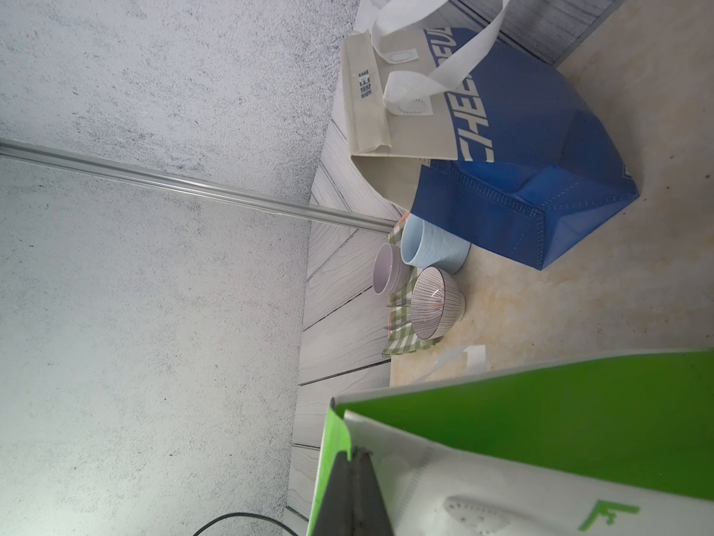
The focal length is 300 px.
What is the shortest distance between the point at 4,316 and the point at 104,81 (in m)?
0.483

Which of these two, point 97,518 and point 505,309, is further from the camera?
point 97,518

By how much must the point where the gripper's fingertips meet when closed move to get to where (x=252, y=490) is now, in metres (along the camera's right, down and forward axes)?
(-0.232, 0.405, 0.548)

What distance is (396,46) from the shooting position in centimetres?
29.6

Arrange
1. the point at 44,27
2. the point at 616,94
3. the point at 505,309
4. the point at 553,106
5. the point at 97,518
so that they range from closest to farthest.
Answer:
the point at 553,106, the point at 616,94, the point at 505,309, the point at 44,27, the point at 97,518

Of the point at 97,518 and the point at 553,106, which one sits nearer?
the point at 553,106

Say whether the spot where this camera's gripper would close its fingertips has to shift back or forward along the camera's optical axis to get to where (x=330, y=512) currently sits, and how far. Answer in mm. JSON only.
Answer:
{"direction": "back", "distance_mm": 28}

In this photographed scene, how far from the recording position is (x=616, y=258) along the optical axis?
27.6cm

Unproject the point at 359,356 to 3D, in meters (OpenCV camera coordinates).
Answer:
(0.004, 0.214, 0.761)

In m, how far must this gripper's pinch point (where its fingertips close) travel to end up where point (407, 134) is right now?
0.211

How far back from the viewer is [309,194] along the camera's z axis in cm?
75.4

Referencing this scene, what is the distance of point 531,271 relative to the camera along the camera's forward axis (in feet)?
1.181

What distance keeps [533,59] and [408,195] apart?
20.9 centimetres

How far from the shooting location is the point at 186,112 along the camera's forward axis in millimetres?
544

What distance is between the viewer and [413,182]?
268mm

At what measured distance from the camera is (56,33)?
0.436m

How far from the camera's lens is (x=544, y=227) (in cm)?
31.9

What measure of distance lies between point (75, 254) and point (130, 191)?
0.557ft

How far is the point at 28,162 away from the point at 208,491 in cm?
77.2

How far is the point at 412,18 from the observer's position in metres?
0.263

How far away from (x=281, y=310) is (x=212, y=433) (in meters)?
0.293

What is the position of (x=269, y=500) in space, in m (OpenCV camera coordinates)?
(-0.197, 0.485, 0.644)

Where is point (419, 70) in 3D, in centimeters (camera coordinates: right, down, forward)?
(5.6, -16.4, 27.9)

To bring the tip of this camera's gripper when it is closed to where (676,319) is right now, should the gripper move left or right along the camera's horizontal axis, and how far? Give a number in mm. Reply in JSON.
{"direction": "right", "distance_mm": 242}

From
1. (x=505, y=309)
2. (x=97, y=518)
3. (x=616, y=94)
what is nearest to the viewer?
(x=616, y=94)

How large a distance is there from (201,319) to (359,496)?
2.359ft

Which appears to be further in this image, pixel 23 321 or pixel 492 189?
pixel 23 321
